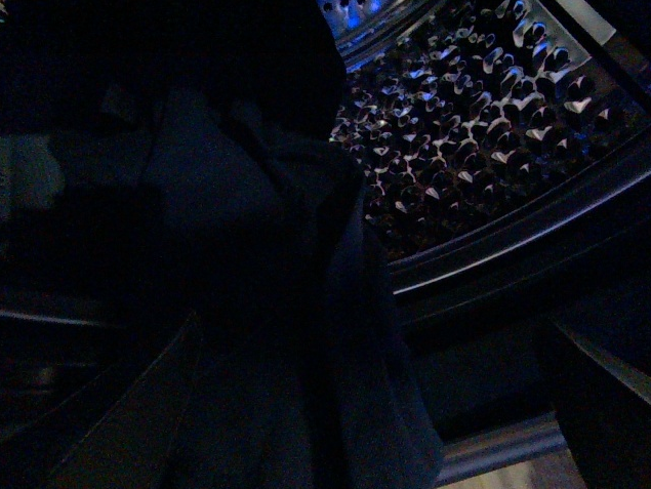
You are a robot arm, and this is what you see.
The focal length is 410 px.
**So how far away from us is the surface at (x=611, y=233) in this picture (inches)? Number only.**
7.4

**Taking 32 in as the threshold, is the surface at (x=461, y=47) beyond it from the camera? Write 1 for yes and 0 for no.**
0

**Camera-to-surface at (x=361, y=120) range (inches)? Number only.**
18.0

**Tell me how far into the scene the surface at (x=87, y=473) sits, measured from the camera. (in inches) Number only.**
2.4

**Now find how far the surface at (x=611, y=233) is from the surface at (x=494, y=97). (in inches) Number only.**
9.1

**If I'm looking through this camera, how far away is the surface at (x=421, y=24) (inches)? Number only.**
18.9

